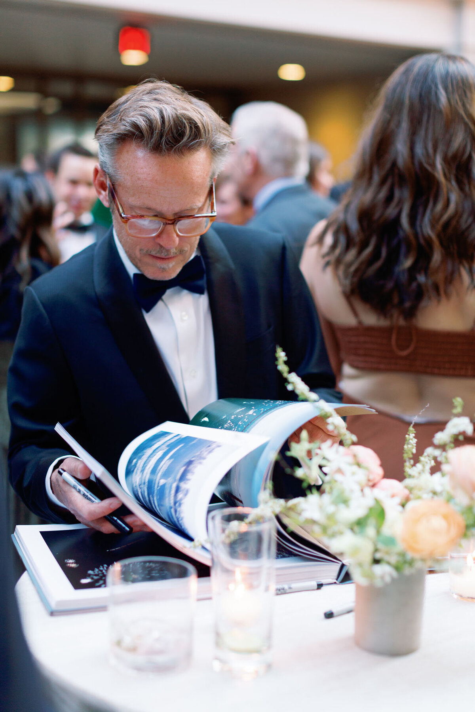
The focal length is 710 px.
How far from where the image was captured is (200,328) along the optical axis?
1691mm

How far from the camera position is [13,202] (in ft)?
11.3

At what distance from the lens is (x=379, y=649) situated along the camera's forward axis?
36.5 inches

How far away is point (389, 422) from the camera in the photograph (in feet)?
6.23

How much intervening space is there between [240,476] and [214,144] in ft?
2.41

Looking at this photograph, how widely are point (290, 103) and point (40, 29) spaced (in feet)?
12.5

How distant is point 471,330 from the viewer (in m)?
1.83

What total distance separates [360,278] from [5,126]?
7.78 m

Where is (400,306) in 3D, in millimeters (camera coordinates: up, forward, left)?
(129, 1839, -425)

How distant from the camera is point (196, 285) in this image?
1634 mm

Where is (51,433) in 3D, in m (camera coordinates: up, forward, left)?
(-0.17, 1.58, 0.42)

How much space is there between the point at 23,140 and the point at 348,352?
7.67 m

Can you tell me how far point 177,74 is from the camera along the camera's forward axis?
838cm

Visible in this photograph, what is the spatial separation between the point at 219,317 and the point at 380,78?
24.6 ft

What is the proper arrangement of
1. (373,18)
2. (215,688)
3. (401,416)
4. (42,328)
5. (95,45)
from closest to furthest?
(215,688) → (42,328) → (401,416) → (373,18) → (95,45)

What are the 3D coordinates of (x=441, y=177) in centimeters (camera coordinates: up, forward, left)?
(45, 177, -51)

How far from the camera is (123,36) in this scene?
5.03m

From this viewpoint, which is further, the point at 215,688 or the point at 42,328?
the point at 42,328

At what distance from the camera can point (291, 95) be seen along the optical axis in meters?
9.16

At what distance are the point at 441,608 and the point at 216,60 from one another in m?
7.58

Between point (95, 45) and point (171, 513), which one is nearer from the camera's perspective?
point (171, 513)

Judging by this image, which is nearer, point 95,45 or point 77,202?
point 77,202

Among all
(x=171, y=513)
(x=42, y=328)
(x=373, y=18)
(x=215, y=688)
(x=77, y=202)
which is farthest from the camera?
(x=373, y=18)
